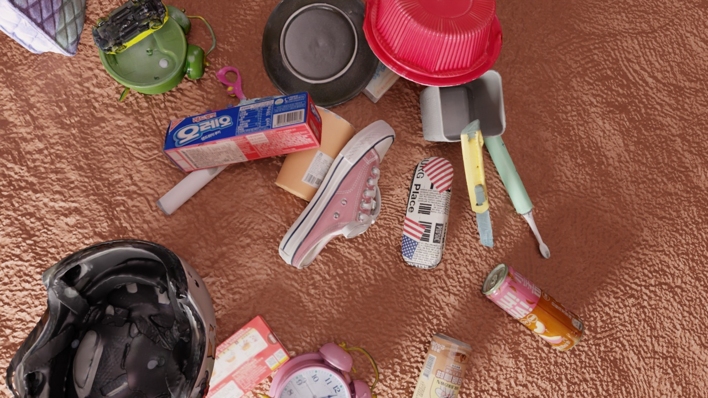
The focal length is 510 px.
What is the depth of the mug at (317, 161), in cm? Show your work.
Edge pixels: (339, 115), (291, 193)
Actual span: about 13.0 cm
Span in pixels = sqrt((339 - 291)^2 + (193 - 115)^2) = 92 px
Depth = focal length * actual span / span in pixels = 510 * 13.0 / 92 = 72.1 cm
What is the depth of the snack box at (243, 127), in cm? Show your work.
Edge pixels: (163, 146), (320, 118)
Actual span: about 21.4 cm
Span in pixels = sqrt((320 - 163)^2 + (146 - 118)^2) = 159 px
Depth = focal length * actual span / span in pixels = 510 * 21.4 / 159 = 68.6 cm
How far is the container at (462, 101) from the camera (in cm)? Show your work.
Edge pixels: (419, 104), (504, 104)
Actual span: about 12.2 cm
Span in pixels = 504 - 419 = 85 px
Depth = focal length * actual span / span in pixels = 510 * 12.2 / 85 = 73.2 cm
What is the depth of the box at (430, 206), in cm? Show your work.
Edge pixels: (435, 156), (419, 267)
Actual span: about 16.1 cm
Span in pixels = sqrt((435 - 419)^2 + (267 - 156)^2) = 112 px
Depth = focal length * actual span / span in pixels = 510 * 16.1 / 112 = 73.3 cm
